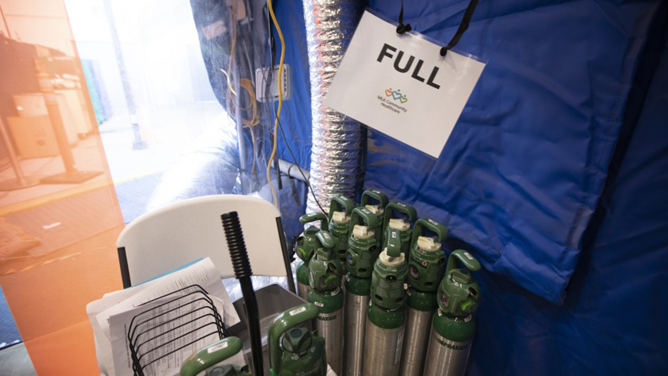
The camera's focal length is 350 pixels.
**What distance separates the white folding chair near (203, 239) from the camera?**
862 millimeters

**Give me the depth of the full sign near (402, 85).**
765 millimeters

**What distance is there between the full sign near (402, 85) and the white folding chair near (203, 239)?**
602 millimeters

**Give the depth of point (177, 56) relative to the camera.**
1283 millimeters

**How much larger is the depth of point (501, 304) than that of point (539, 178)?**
127 millimeters

